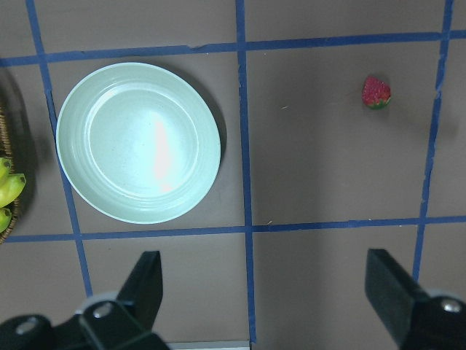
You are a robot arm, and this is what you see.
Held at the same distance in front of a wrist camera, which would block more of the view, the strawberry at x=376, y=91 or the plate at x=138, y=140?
the plate
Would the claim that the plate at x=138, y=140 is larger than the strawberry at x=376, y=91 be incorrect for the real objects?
no
